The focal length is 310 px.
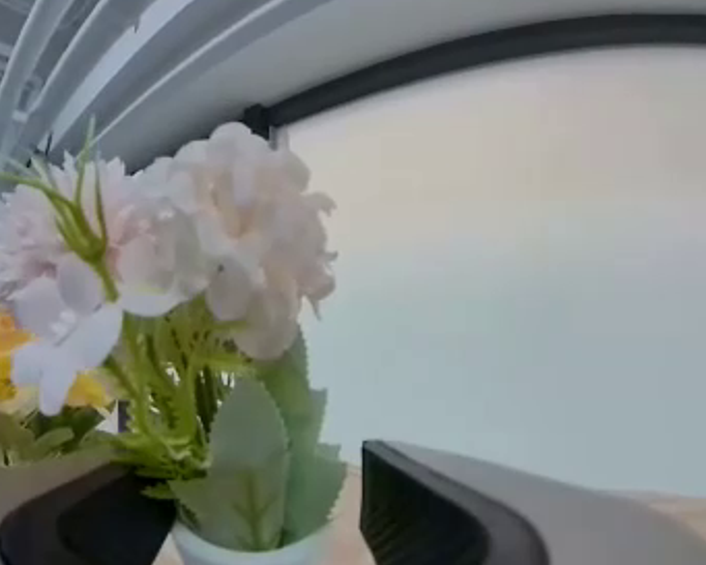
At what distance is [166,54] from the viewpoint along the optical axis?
901 millimetres

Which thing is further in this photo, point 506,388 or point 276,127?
point 276,127

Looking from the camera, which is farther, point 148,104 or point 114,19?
point 148,104

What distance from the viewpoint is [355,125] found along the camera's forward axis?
1002 millimetres

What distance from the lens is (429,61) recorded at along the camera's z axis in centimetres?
83.7

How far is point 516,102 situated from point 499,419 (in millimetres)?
817

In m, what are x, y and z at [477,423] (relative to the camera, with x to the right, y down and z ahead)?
(0.327, 0.345, 0.769)

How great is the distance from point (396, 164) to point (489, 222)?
314 mm

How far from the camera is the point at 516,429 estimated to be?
0.732 metres

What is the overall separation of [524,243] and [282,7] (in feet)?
2.924

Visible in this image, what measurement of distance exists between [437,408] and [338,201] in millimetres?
670

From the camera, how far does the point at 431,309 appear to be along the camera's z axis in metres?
0.853

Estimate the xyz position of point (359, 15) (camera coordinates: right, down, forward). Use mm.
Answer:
(60, -692, 701)

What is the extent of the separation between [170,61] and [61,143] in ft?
3.383

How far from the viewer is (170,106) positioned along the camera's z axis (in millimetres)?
938

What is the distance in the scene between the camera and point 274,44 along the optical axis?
76.1 centimetres

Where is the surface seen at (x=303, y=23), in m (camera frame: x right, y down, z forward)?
(-0.087, -0.692, 0.705)

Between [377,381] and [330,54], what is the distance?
968 millimetres

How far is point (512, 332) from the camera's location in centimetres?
76.8

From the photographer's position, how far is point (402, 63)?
2.849 ft
